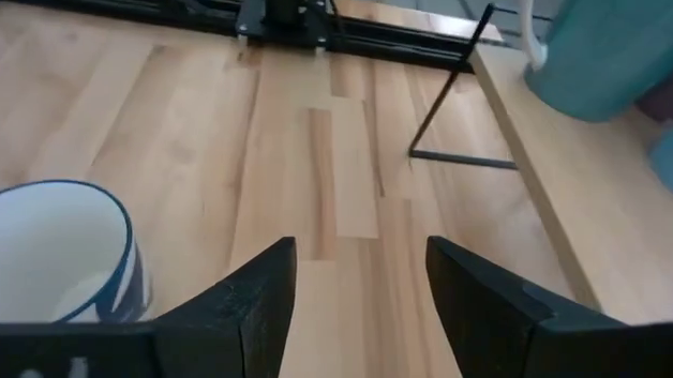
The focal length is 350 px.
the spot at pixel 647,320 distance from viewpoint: 16.3cm.
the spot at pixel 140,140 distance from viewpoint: 34.9cm.
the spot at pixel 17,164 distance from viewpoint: 30.6cm.
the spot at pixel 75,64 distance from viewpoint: 39.4cm.
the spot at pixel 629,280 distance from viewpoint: 17.5cm.
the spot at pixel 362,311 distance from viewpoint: 28.9cm.
